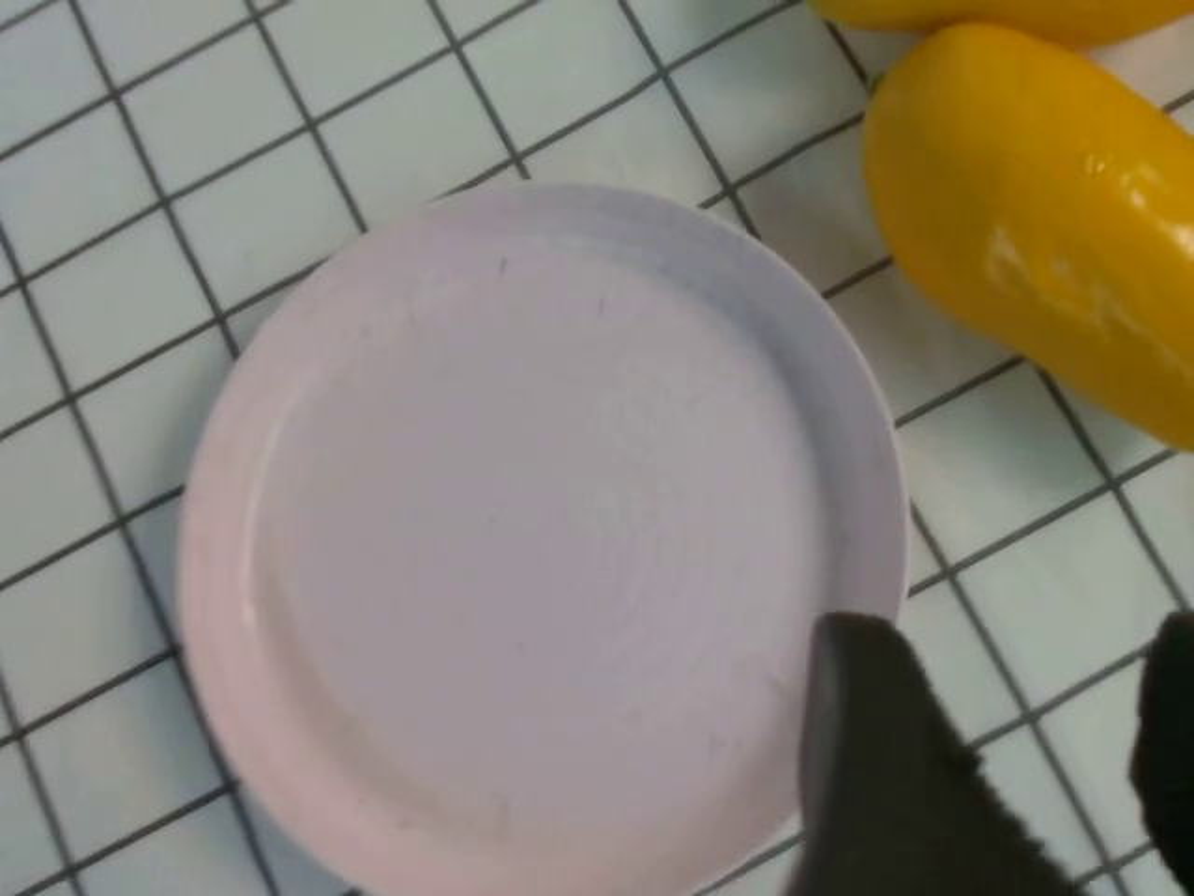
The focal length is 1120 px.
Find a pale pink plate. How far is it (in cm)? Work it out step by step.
Location: (525, 525)
Opposite edges: (180, 540), (903, 540)
Size in the image = 903 - 180 = 723 px
Real size ≈ 19.2 cm
Distance from the camera = focal length * real size / size in the image = 1120 * 19.2 / 723 = 29.7 cm
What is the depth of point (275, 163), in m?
0.35
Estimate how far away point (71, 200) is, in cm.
35.4
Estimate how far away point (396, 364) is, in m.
0.33
